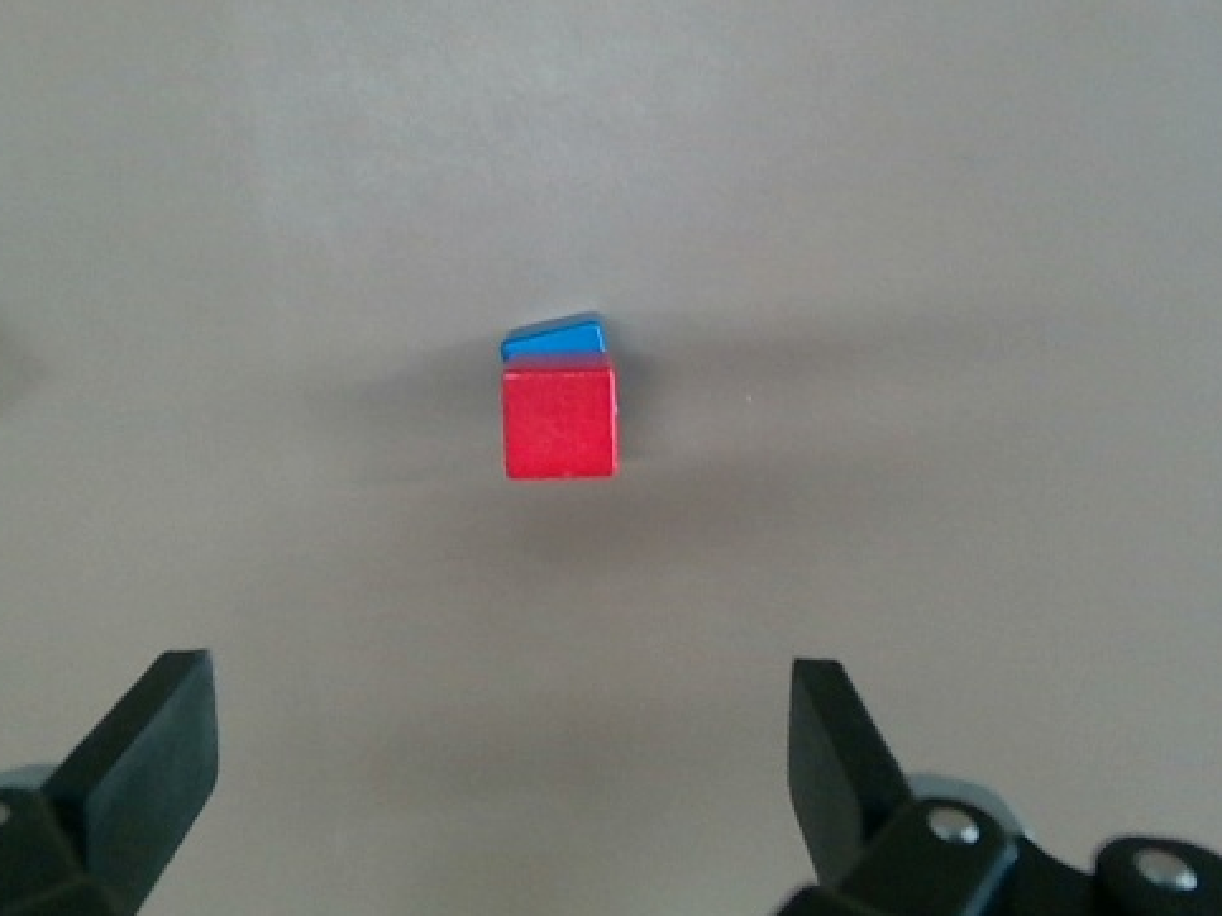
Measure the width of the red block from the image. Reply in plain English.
I'd estimate 49 mm.
